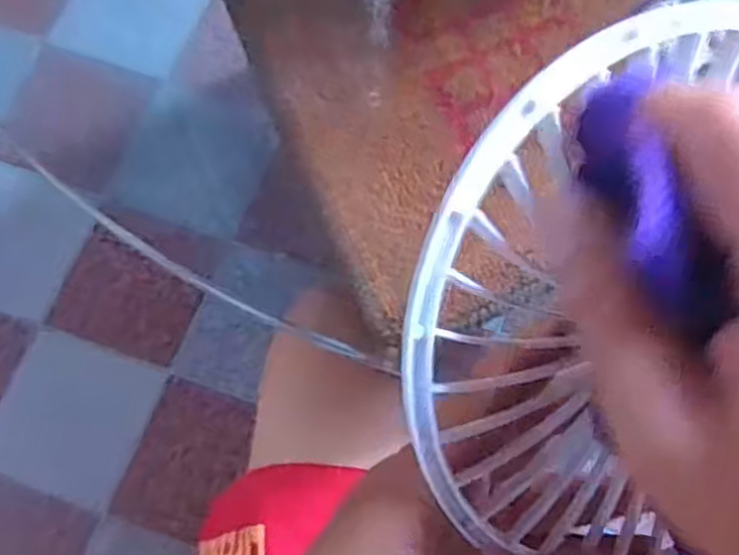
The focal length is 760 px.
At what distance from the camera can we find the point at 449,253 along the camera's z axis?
19.1 cm

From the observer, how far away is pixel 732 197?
0.451ft

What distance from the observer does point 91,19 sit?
1319mm

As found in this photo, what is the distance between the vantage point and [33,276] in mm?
1291

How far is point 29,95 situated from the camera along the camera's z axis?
48.78 inches

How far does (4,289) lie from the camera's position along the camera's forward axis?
1276 millimetres

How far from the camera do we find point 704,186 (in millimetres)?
142

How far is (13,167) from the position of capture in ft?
4.04
